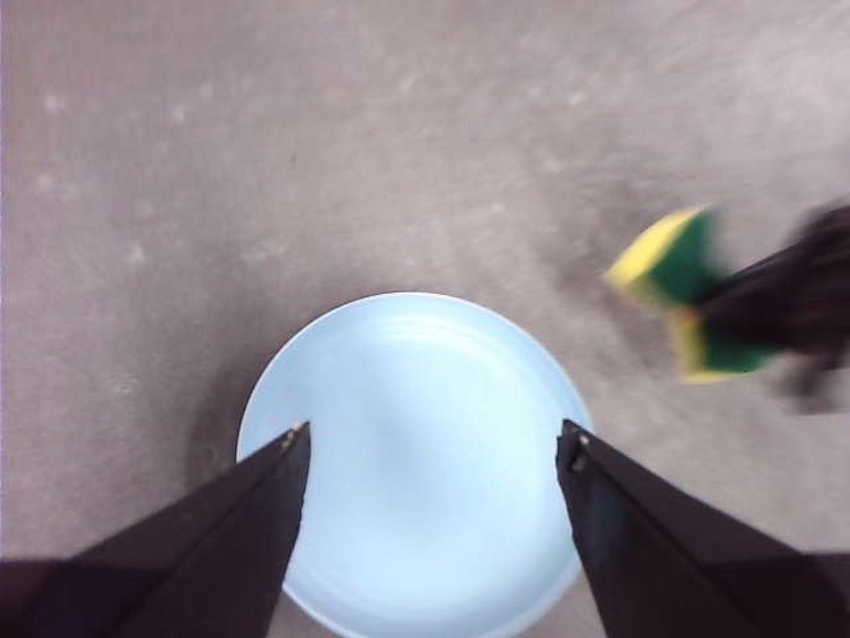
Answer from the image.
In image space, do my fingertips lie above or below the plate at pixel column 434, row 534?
above

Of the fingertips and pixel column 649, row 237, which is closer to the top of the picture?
pixel column 649, row 237

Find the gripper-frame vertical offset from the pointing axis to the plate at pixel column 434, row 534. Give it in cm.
15.5 centimeters down

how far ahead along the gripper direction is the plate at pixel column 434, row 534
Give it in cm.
roughly 15.5 centimeters

